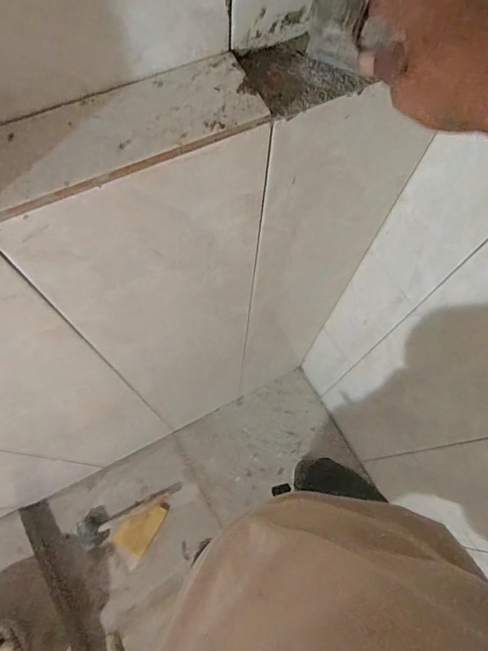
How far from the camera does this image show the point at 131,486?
125.5 centimetres

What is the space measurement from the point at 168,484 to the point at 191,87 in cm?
115.5

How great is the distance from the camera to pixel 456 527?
0.93 metres

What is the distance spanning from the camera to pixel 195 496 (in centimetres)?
125.0

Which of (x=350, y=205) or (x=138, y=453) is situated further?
(x=138, y=453)

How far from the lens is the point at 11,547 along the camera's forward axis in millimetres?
1154

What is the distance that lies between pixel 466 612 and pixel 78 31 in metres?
0.43

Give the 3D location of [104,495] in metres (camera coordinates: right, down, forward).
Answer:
(-0.422, 0.511, 1.244)

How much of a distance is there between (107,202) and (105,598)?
123.0cm

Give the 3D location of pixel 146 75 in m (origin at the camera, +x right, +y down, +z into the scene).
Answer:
(-0.080, -0.206, 0.340)

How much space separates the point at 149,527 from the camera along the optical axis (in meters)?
1.23

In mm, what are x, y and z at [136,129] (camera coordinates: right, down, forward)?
(-85, -155, 327)

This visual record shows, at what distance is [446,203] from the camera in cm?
54.9

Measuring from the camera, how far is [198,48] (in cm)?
34.1

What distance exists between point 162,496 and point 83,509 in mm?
234

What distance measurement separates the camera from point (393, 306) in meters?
0.76

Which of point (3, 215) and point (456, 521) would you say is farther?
point (456, 521)

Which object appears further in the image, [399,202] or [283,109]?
[399,202]

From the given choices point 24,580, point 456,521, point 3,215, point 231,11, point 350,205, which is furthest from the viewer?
point 24,580

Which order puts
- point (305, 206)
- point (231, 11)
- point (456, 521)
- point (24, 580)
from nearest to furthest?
point (231, 11)
point (305, 206)
point (456, 521)
point (24, 580)

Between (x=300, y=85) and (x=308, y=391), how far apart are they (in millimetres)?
1071

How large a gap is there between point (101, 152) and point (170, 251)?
0.14 metres

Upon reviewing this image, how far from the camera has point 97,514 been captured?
1231 millimetres
